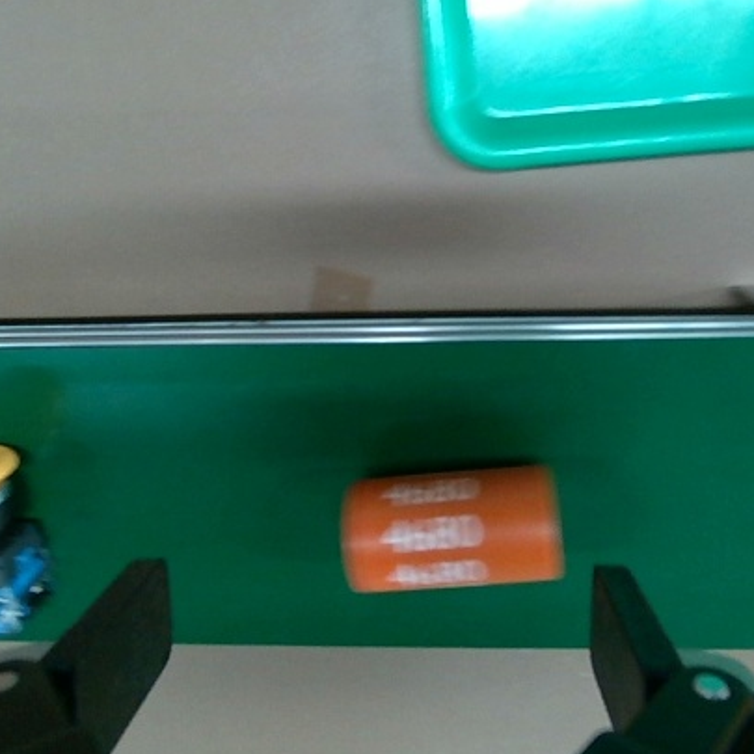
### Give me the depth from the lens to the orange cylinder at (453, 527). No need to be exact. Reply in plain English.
The orange cylinder at (453, 527) has a depth from the camera of 28 cm.

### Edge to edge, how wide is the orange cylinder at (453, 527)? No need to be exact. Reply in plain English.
The true width of the orange cylinder at (453, 527) is 4 cm.

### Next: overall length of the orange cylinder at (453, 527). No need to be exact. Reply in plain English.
The real-world length of the orange cylinder at (453, 527) comes to approximately 8 cm.

